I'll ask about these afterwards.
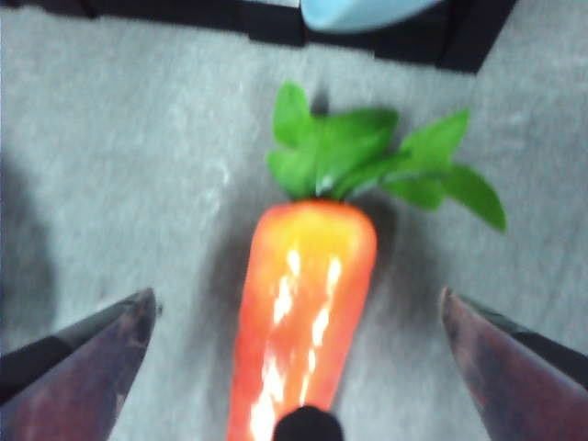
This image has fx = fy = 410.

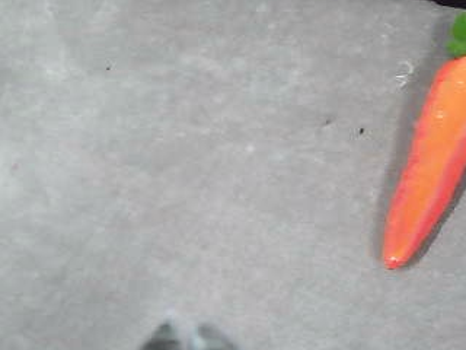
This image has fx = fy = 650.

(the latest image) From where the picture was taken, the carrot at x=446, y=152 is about 15 inches away.
